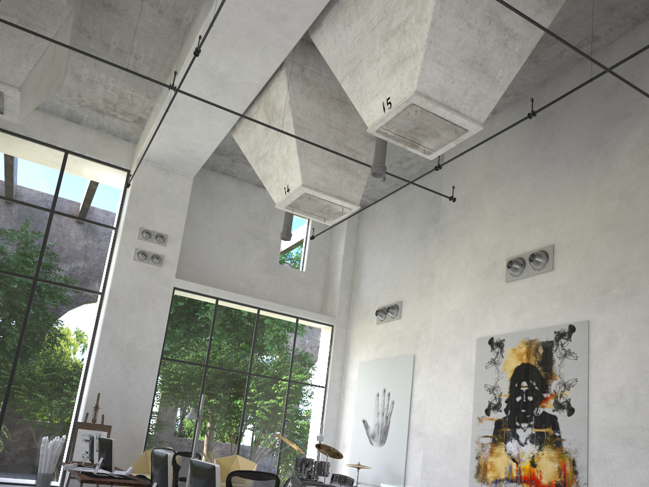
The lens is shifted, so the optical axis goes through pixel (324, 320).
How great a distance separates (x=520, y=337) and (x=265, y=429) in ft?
80.7

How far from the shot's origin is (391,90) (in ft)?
24.3

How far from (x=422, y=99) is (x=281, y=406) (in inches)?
1089

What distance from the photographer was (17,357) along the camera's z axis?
40.4ft

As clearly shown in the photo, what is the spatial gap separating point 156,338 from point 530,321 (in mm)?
8301

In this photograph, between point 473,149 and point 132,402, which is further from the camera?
point 132,402

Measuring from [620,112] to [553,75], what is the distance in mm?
1887

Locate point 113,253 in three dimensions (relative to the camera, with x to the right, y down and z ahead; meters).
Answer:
(-5.19, -1.66, 13.66)

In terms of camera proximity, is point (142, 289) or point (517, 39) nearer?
point (517, 39)

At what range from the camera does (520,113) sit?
1078 centimetres

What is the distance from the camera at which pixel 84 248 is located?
31262 mm

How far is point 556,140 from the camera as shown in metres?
9.82

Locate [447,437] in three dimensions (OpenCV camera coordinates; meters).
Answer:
(2.36, 2.23, 10.65)

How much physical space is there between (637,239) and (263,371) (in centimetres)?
2712

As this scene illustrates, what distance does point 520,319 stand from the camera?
968 centimetres

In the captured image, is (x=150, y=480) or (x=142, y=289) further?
(x=142, y=289)

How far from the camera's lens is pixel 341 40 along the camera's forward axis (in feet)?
27.2

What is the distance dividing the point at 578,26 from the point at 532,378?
18.8ft

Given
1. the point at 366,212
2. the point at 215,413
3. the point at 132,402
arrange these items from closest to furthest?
the point at 132,402 → the point at 366,212 → the point at 215,413

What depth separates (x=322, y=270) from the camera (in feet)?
54.2

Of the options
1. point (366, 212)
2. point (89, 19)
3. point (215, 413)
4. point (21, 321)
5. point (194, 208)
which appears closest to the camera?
point (89, 19)

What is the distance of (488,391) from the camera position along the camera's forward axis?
32.6ft

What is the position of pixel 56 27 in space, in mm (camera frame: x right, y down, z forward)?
(-3907, -4278, 8122)
